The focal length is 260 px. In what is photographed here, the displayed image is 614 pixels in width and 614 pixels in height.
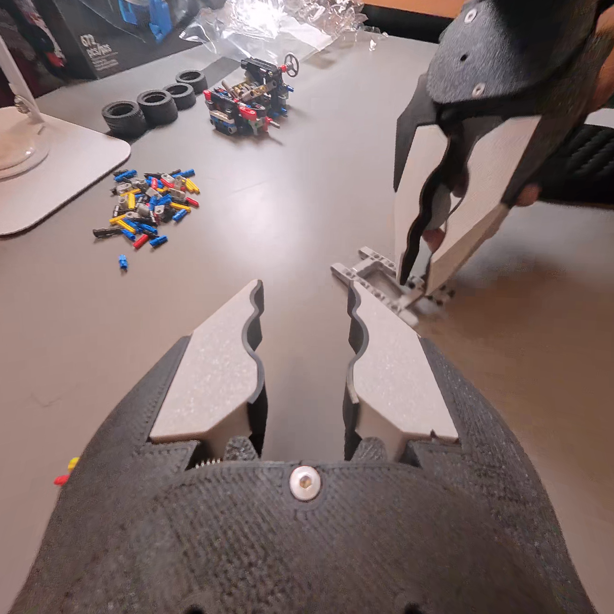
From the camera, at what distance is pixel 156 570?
40 millimetres

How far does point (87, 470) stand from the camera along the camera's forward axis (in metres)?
0.06

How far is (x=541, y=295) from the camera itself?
0.22 metres

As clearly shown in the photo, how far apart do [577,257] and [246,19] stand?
55.2cm

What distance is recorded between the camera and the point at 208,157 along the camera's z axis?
305 millimetres

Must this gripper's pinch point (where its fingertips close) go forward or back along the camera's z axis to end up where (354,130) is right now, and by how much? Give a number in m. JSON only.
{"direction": "forward", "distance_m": 0.185}

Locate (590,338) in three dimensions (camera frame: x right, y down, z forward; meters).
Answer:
(0.220, 0.024, 0.200)

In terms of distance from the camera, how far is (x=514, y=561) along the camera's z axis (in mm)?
41

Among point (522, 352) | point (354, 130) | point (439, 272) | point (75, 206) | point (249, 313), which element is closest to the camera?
point (249, 313)

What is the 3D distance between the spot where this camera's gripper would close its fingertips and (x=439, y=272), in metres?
0.09

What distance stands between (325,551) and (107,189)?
35.7cm

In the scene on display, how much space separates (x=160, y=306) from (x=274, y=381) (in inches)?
4.42

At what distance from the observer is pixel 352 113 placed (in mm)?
359

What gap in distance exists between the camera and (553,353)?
0.19 meters

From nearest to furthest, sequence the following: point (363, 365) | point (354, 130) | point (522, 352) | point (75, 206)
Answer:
point (363, 365) → point (522, 352) → point (75, 206) → point (354, 130)

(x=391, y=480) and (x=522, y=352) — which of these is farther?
(x=522, y=352)

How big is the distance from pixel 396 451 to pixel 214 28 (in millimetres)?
597

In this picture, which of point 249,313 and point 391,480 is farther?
point 249,313

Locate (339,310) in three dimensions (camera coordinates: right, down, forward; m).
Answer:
(0.027, 0.002, 0.209)

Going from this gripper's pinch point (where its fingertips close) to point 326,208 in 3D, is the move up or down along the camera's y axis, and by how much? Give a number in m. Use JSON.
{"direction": "up", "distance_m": 0.087}

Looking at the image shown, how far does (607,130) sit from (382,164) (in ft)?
0.88

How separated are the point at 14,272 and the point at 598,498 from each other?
17.69 inches

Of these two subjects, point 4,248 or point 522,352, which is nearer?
point 522,352

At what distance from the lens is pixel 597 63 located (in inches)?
4.37

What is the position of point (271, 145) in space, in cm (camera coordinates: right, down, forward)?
(-4.4, -20.0, 31.9)

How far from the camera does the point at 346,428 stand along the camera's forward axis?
16.3cm

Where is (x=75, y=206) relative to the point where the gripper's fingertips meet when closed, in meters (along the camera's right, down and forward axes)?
(-0.234, -0.087, 0.108)
